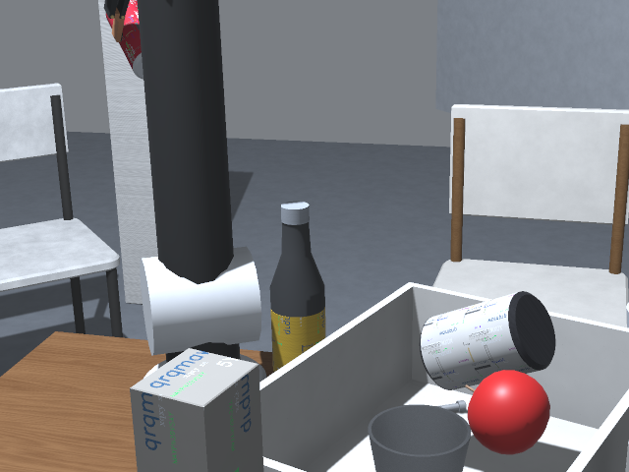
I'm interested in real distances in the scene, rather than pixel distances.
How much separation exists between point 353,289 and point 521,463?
2547mm

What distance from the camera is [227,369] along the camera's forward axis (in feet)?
2.396

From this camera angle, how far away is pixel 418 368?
1.157 metres

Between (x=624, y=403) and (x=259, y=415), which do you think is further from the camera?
(x=624, y=403)

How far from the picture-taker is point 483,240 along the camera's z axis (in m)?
4.000

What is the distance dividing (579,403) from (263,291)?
8.286ft

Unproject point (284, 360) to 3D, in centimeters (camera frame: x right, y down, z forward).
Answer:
(-3.3, 13.6, 108.7)

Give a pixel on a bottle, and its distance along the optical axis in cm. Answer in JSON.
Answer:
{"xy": [296, 290], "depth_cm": 105.8}

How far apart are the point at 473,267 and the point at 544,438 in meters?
1.408

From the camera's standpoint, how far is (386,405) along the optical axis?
1108mm

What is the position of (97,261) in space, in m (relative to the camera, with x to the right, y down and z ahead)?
(-0.552, 0.064, 2.534)

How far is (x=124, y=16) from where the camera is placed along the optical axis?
1.371 m

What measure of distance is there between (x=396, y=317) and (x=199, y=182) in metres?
0.271

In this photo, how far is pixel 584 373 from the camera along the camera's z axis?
104.0cm

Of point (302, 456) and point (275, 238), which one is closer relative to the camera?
point (302, 456)

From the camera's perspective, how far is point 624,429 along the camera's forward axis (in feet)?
2.812

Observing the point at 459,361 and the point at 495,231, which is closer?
the point at 459,361

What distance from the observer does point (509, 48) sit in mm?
5695
